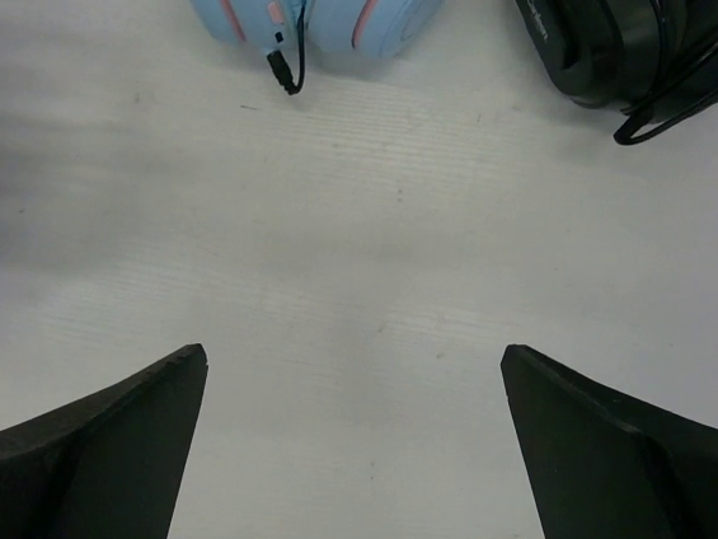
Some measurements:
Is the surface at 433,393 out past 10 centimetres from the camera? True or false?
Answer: true
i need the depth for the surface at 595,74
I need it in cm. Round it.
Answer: Its depth is about 23 centimetres.
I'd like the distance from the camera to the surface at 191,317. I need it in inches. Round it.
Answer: 12 inches from the camera.
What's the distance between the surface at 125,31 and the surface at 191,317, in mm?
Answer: It's about 162 millimetres.
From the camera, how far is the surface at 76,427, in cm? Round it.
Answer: The surface at 76,427 sits about 8 centimetres away.
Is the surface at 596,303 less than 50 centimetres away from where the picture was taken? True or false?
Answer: true
